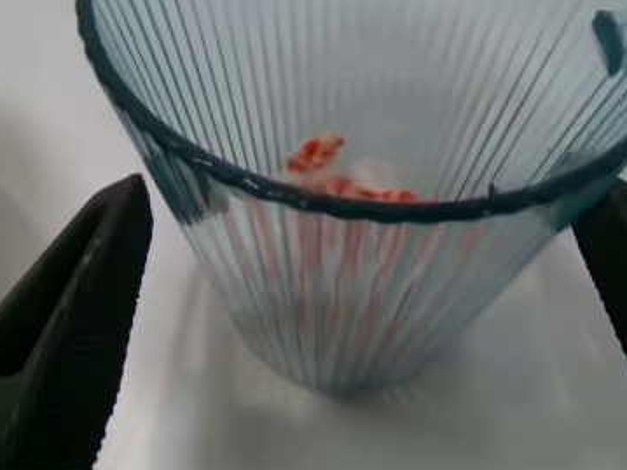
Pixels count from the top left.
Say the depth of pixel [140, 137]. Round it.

about 7 centimeters

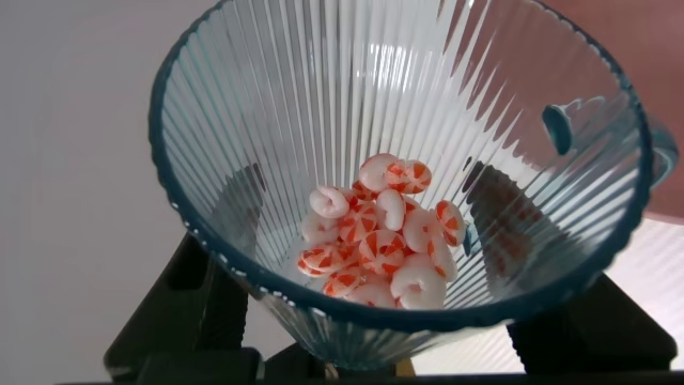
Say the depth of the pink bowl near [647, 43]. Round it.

about 15 centimeters

